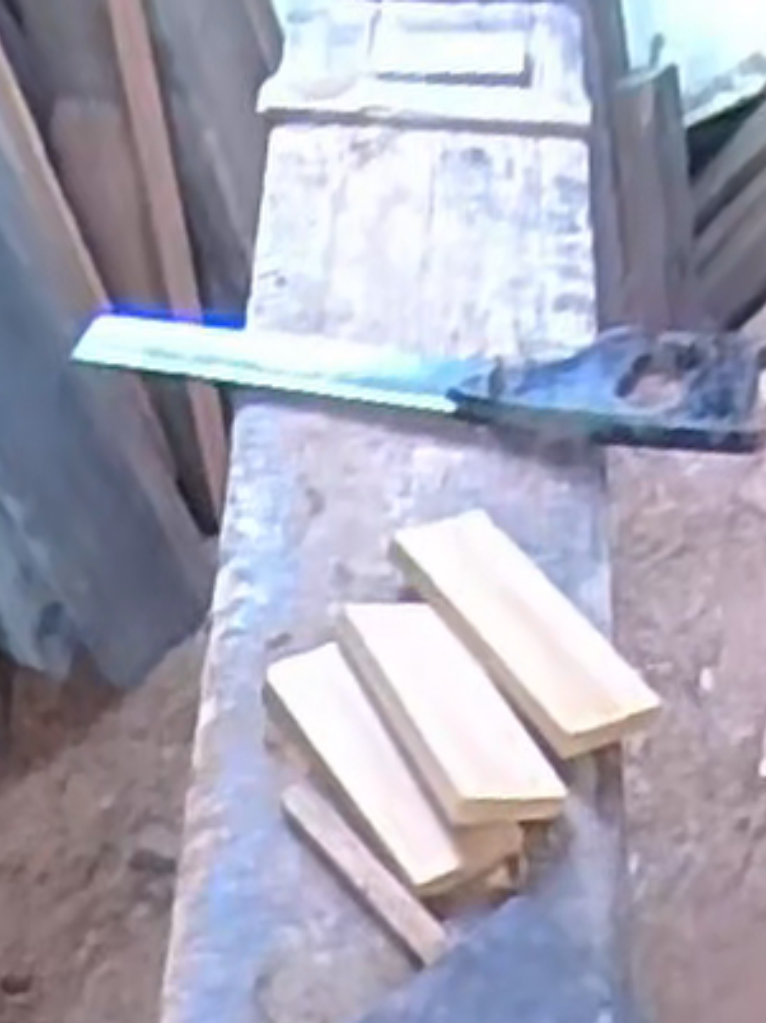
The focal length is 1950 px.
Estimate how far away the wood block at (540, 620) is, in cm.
87.4
